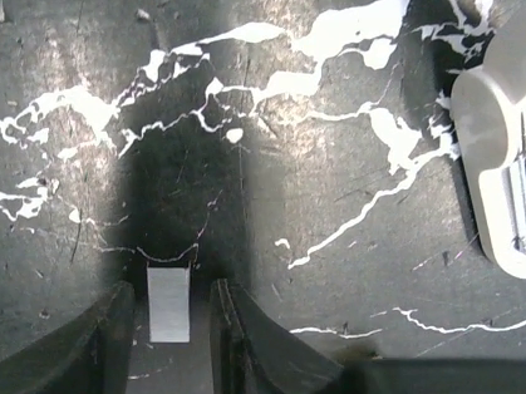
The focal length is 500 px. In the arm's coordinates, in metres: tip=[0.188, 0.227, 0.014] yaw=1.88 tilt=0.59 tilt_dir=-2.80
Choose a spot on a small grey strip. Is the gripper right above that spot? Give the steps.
Small grey strip: at (168, 284)
Spot straight below the gripper: (172, 285)
Error right in the image ≈ -0.001 m
Error up in the image ≈ 0.000 m
Image right, in the arm's axes = (cos(yaw), sin(yaw)) = (cos(1.88), sin(1.88)) = (-0.304, 0.953)
Image up, in the arm's axes = (-sin(yaw), cos(yaw)) = (-0.953, -0.304)
Move = error right × image right + error up × image up = -0.001 × (-0.304, 0.953) + 0.000 × (-0.953, -0.304) = (0.000, -0.001) m
New position = tip + move = (0.188, 0.227) + (0.000, -0.001) = (0.188, 0.226) m
Distance to move = √(0.000² + (-0.001)²) = 0.001 m
Lined up (within 0.02 m)? 0.001 < 0.02, so yes
